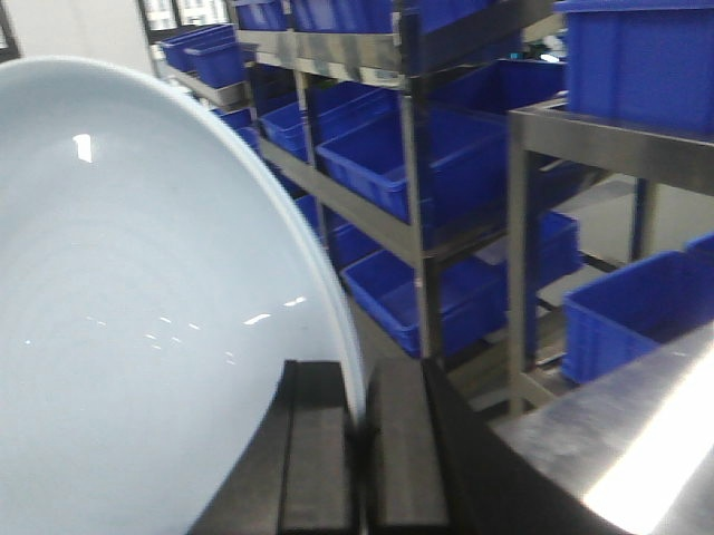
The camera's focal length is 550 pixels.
Work out how far point (251, 98) is from the camera's viewpoint. [cm] It's about 228.0 centimeters away.
distance from camera to point (627, 459)? [cm] Approximately 31.9 centimeters.
is there a pale bluish-white glossy plate here Yes.
